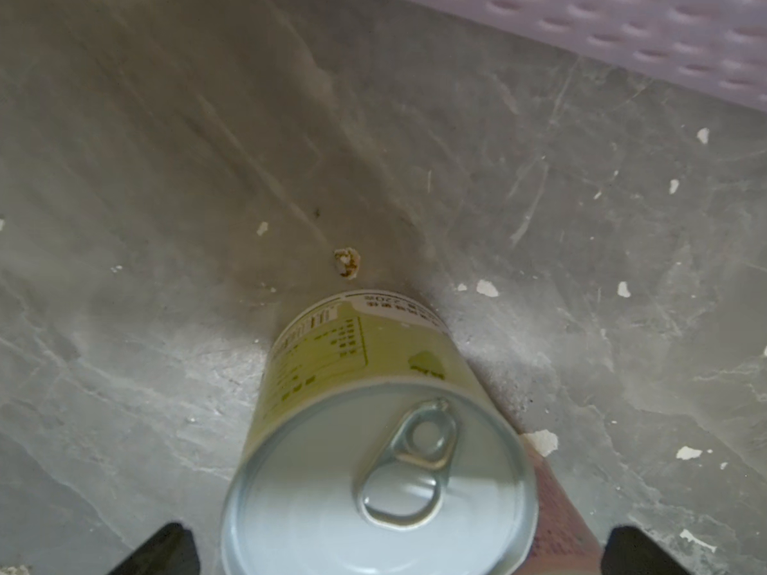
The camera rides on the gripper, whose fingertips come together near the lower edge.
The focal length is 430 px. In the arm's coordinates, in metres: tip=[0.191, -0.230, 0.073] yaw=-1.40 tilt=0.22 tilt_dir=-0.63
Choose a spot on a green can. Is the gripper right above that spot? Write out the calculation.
Green can: pixel (372, 458)
Where the gripper would land: (387, 518)
Offset right in the picture ≈ -0.003 m
Offset up in the picture ≈ 0.016 m
Picture right, in the arm's axes = (cos(yaw), sin(yaw)) = (cos(-1.40), sin(-1.40)) = (0.170, -0.985)
Picture up, in the arm's axes = (-sin(yaw), cos(yaw)) = (0.985, 0.170)
Move = offset right · picture right + offset up · picture up = -0.003 · (0.170, -0.985) + 0.016 · (0.985, 0.170) = (0.015, 0.006) m
Goal = tip + move = (0.191, -0.230) + (0.015, 0.006) = (0.206, -0.224) m
Length of the move = √(0.015² + 0.006²) = 0.016 m
Lined up (within 0.02 m)? 0.016 < 0.02, so yes
